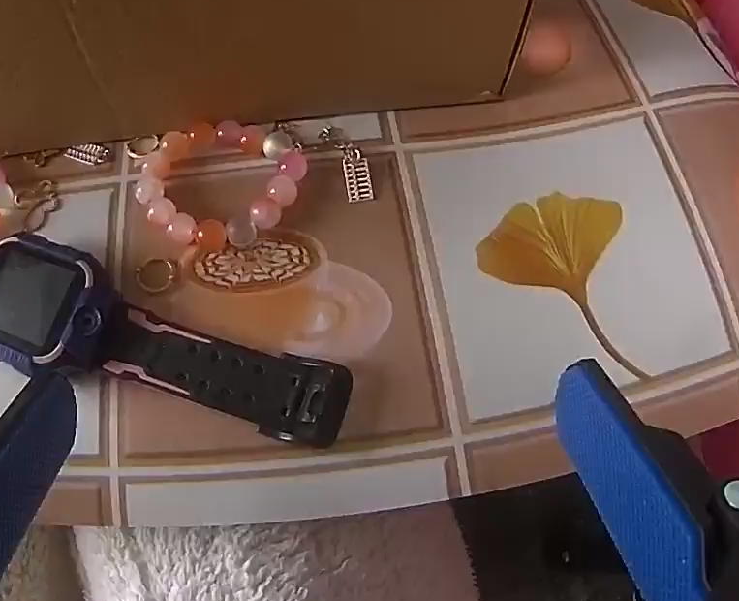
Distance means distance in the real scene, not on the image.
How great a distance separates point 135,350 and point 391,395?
0.076 m

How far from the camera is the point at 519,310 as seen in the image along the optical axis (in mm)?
180

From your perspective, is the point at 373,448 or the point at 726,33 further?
the point at 726,33

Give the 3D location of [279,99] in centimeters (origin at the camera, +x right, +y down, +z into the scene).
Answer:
(-3.0, -6.7, 19.0)

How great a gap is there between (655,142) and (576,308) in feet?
0.248

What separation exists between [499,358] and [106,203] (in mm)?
139

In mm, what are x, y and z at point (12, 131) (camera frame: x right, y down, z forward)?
(-127, -57, 177)

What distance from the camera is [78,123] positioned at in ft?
0.597

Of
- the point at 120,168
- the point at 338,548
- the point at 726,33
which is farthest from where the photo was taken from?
the point at 726,33

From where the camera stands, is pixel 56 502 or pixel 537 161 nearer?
pixel 56 502

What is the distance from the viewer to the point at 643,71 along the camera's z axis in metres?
0.210

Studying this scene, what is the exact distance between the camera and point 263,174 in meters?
0.195

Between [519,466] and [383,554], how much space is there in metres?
0.050

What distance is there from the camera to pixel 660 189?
7.57 inches

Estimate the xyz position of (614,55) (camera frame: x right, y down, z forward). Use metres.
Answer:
(0.103, -0.095, 0.214)

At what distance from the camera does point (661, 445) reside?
85 millimetres

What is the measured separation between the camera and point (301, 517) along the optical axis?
0.155m

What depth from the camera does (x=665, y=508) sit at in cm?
7.3

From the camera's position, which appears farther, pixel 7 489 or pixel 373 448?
pixel 373 448

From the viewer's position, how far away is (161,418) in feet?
0.536

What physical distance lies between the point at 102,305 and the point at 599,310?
0.152m

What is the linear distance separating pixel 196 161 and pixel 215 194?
0.016 meters

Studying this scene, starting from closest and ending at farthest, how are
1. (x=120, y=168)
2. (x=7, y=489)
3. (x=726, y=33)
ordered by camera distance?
(x=7, y=489) < (x=120, y=168) < (x=726, y=33)
